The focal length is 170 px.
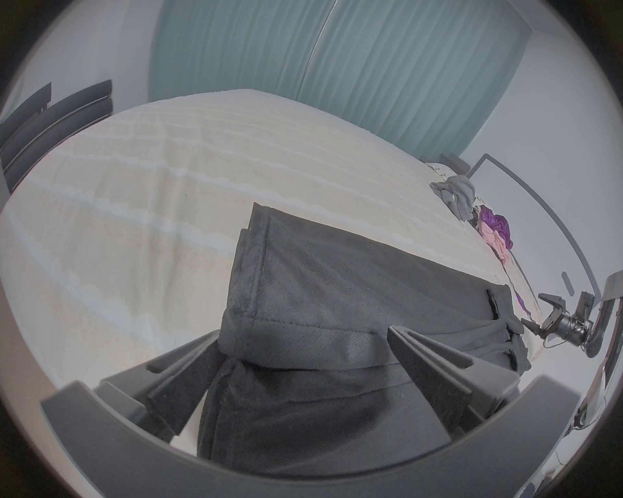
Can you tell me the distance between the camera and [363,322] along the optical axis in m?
0.112

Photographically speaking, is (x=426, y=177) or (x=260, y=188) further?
(x=426, y=177)

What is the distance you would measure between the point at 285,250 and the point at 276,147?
0.221 m

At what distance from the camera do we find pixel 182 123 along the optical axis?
22.4 cm

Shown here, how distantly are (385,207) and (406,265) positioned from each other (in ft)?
0.409

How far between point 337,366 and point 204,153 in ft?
0.884

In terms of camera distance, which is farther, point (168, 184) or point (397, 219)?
point (397, 219)

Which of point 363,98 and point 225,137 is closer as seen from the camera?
point 225,137

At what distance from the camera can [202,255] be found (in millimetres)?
110

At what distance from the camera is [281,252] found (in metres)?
0.127

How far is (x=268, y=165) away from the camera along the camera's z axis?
212mm

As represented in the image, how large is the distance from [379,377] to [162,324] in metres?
0.141

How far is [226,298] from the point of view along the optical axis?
0.328ft

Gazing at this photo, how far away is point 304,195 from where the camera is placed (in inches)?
7.72

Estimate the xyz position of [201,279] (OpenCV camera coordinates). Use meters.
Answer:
(-0.074, 0.020, 0.100)

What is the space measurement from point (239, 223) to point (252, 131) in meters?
0.252

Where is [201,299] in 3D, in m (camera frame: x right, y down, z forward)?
(-0.070, 0.031, 0.093)

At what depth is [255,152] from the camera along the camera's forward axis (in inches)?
8.88

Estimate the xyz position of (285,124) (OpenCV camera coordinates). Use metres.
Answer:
(-0.066, -0.317, 0.366)

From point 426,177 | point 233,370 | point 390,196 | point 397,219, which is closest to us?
point 233,370

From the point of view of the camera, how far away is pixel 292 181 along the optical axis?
20.7 cm

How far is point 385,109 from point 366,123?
20.9 cm

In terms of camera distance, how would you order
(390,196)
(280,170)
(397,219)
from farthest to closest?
(390,196) → (397,219) → (280,170)
